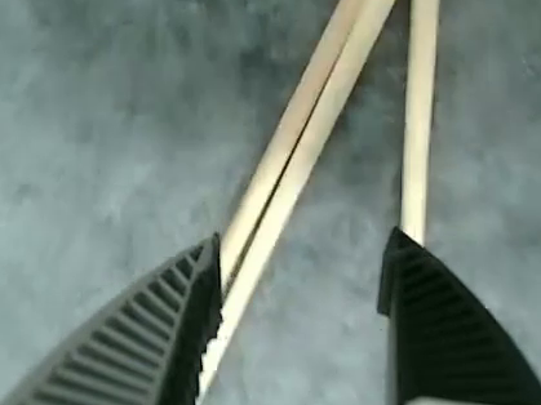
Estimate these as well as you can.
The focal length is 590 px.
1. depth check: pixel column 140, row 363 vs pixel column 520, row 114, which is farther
My answer is pixel column 520, row 114.
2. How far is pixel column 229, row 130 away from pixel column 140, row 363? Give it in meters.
It comes to 0.055 m.
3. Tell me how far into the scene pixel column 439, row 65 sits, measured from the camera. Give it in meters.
Approximately 0.122 m.
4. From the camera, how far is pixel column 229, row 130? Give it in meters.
The camera is 0.126 m from pixel column 229, row 130.
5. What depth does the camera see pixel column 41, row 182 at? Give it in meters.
It's about 0.133 m away.
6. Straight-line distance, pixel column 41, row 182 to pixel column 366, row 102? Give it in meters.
My estimate is 0.075 m.
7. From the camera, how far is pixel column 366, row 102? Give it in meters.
It's 0.126 m away.
